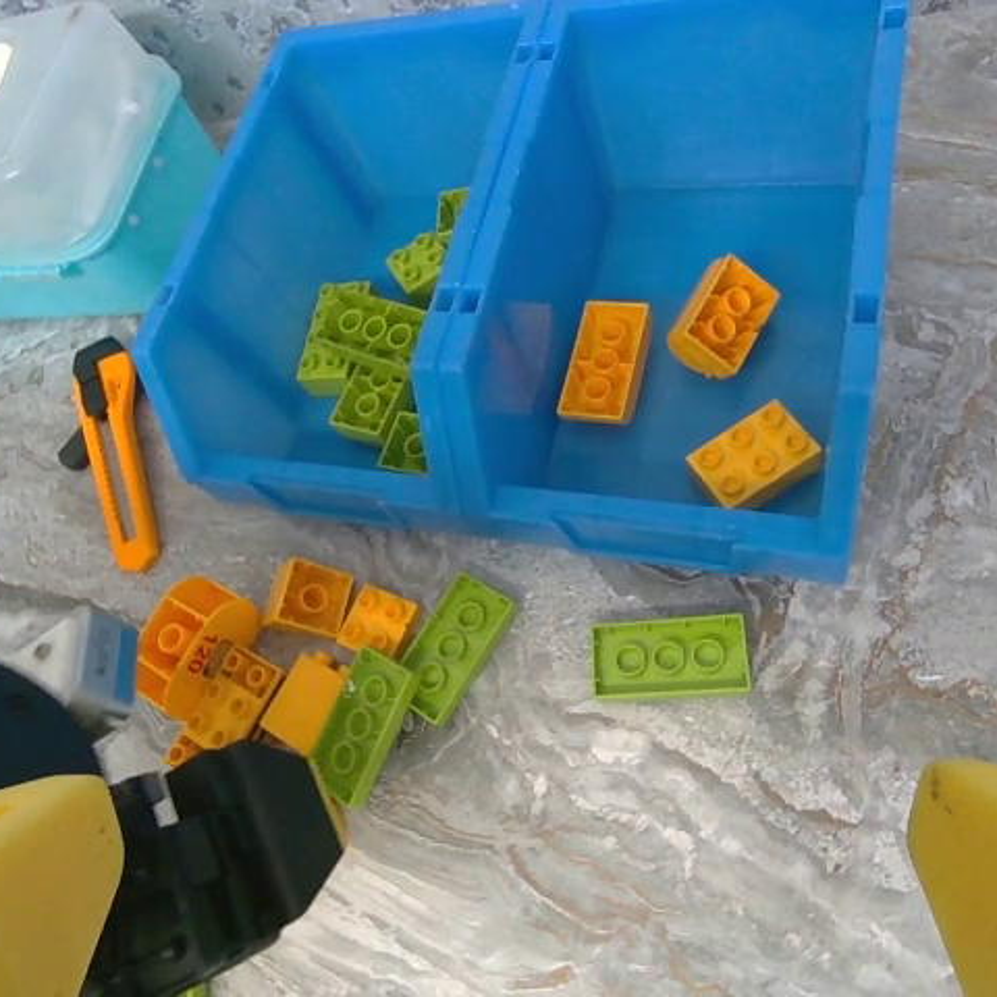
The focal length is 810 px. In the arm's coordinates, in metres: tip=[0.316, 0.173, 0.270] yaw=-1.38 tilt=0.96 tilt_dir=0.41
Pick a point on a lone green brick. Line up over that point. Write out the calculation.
Lone green brick: pixel (671, 657)
Spot straight below the gripper: (714, 884)
Gap right in the image ≈ -0.005 m
Gap up in the image ≈ 0.086 m
Image right, in the arm's axes = (cos(yaw), sin(yaw)) = (cos(-1.38), sin(-1.38)) = (0.190, -0.982)
Image up, in the arm's axes = (-sin(yaw), cos(yaw)) = (0.982, 0.190)
Move = gap right × image right + gap up × image up = -0.005 × (0.190, -0.982) + 0.086 × (0.982, 0.190) = (0.084, 0.021) m
New position = tip + move = (0.316, 0.173) + (0.084, 0.021) = (0.400, 0.194) m
Distance to move = √(0.084² + 0.021²) = 0.087 m
Lined up already (within 0.02 m)? 0.087 ≥ 0.02, so no
